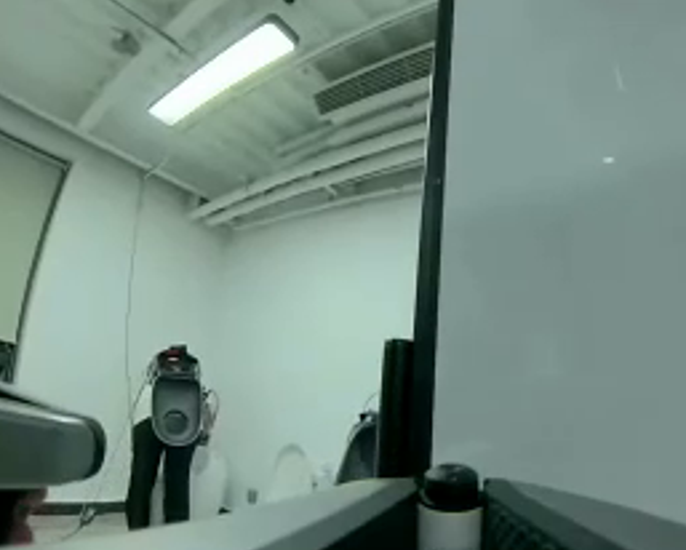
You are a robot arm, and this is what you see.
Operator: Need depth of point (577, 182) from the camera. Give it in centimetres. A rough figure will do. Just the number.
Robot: 19
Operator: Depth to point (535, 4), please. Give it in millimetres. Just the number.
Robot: 248
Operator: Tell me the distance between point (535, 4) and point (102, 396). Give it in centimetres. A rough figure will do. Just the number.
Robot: 393
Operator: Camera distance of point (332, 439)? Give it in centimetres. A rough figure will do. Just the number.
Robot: 289
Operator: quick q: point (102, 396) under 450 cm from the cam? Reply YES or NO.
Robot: YES.
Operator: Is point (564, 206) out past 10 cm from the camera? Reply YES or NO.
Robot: YES.
